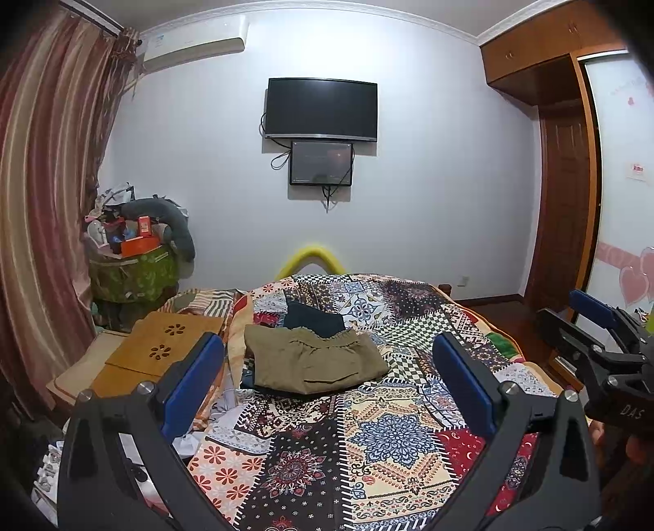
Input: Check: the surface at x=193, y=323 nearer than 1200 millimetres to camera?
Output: yes
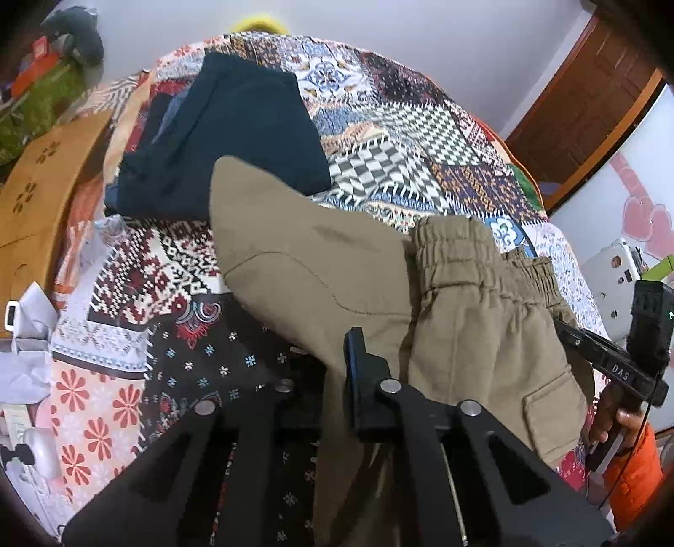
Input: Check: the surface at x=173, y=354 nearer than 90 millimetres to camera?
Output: no
